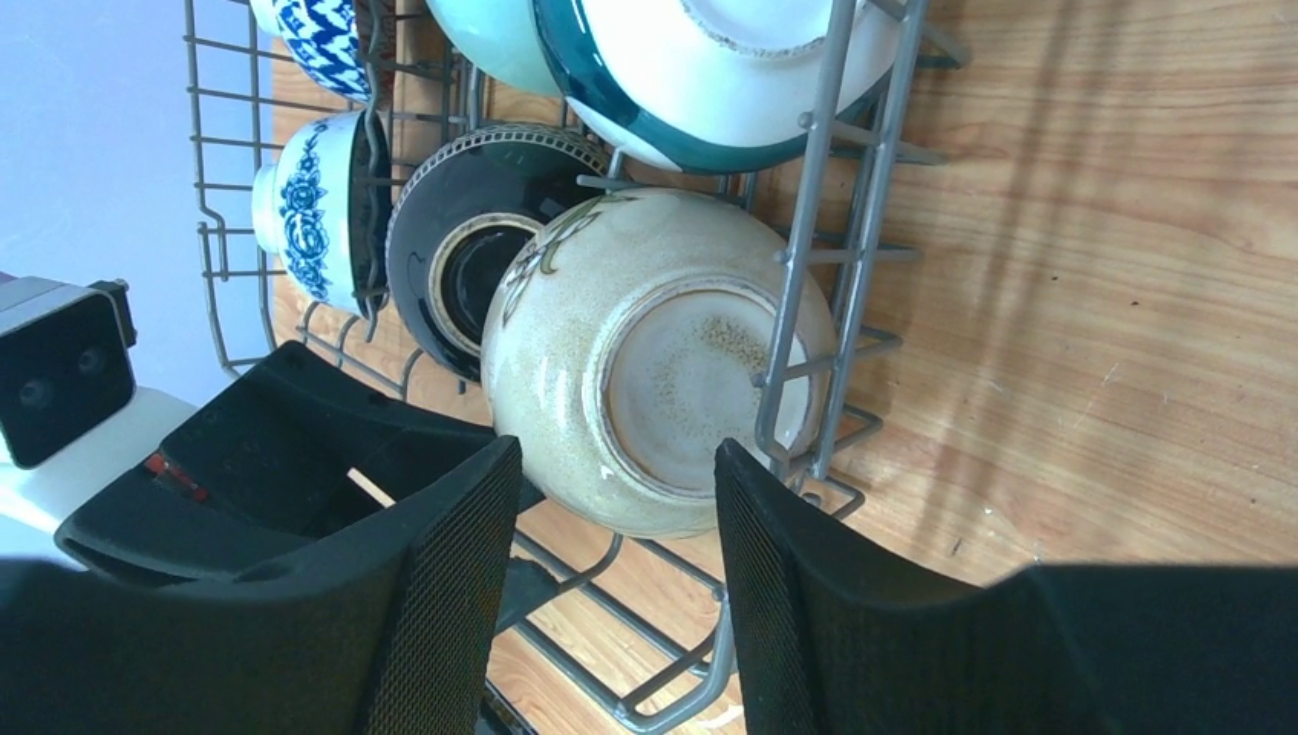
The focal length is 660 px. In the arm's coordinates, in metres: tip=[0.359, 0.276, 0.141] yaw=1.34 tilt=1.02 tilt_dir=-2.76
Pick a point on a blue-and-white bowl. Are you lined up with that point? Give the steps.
Blue-and-white bowl: at (322, 213)
Going straight down, the gripper lands at: (718, 426)
Error right in the picture ≈ -0.236 m
Error up in the picture ≈ 0.076 m
Picture right, in the arm's axes = (cos(yaw), sin(yaw)) = (cos(1.34), sin(1.34)) = (0.229, 0.973)
Picture up, in the arm's axes = (-sin(yaw), cos(yaw)) = (-0.973, 0.229)
Move = error right · picture right + error up · picture up = -0.236 · (0.229, 0.973) + 0.076 · (-0.973, 0.229) = (-0.128, -0.212) m
Goal = tip + move = (0.359, 0.276) + (-0.128, -0.212) = (0.231, 0.064) m
Distance to move = √((-0.128)² + (-0.212)²) = 0.248 m
Lined up (within 0.02 m)? 0.248 ≥ 0.02, so no
